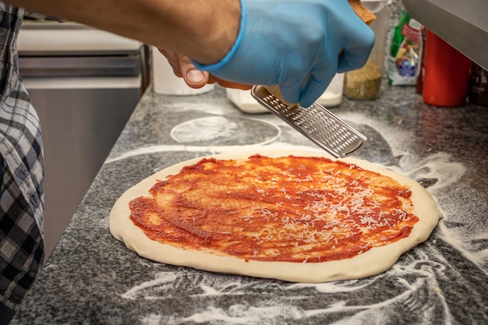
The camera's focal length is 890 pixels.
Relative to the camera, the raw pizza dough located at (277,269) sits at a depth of 101.2 centimetres.
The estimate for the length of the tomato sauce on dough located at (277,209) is 36.3 centimetres.
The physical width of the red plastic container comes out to 8.1 centimetres.
